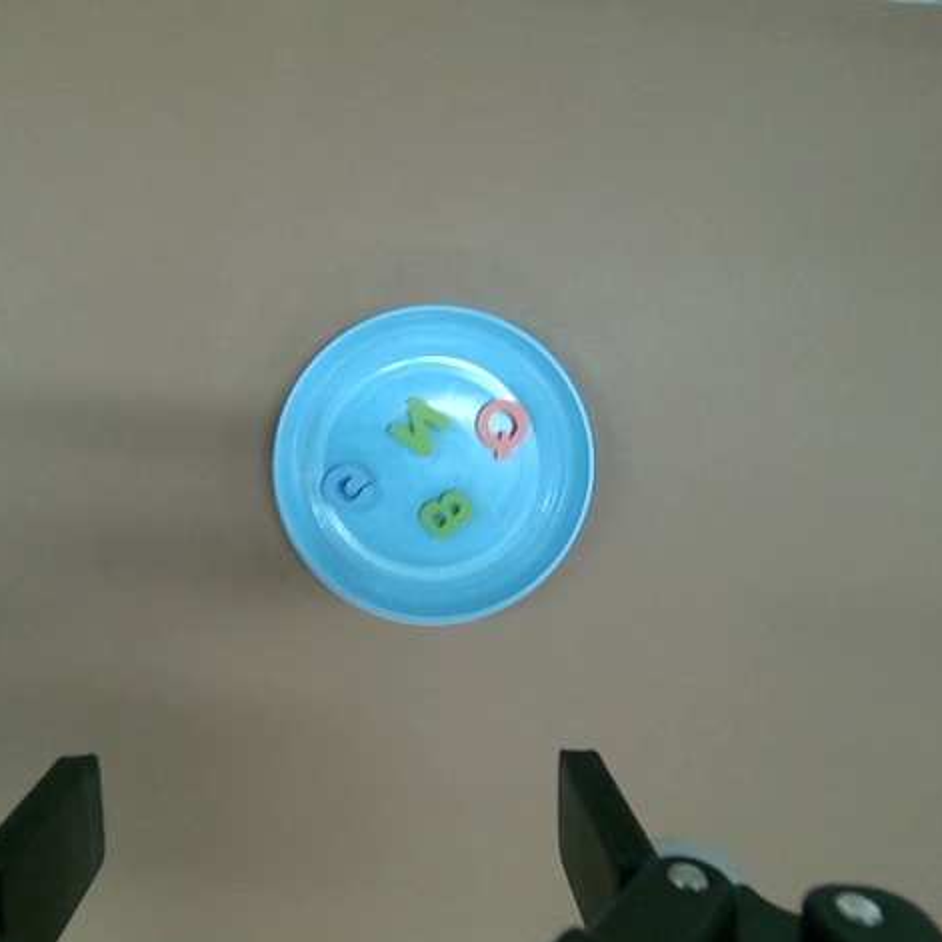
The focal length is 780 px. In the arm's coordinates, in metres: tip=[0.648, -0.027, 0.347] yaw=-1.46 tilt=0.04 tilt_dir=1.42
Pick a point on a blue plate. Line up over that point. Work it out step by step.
Blue plate: at (335, 583)
Going straight down, the gripper lands at: (381, 519)
Gap right in the picture ≈ -0.029 m
Gap up in the picture ≈ -0.039 m
Picture right, in the arm's axes = (cos(yaw), sin(yaw)) = (cos(-1.46), sin(-1.46)) = (0.111, -0.994)
Picture up, in the arm's axes = (-sin(yaw), cos(yaw)) = (0.994, 0.111)
Move = gap right · picture right + gap up · picture up = -0.029 · (0.111, -0.994) + (-0.039) · (0.994, 0.111) = (-0.042, 0.024) m
Target = tip + move = (0.648, -0.027) + (-0.042, 0.024) = (0.606, -0.003) m
Distance to move = √((-0.042)² + 0.024²) = 0.048 m
Lined up already (within 0.02 m)? 0.048 ≥ 0.02, so no
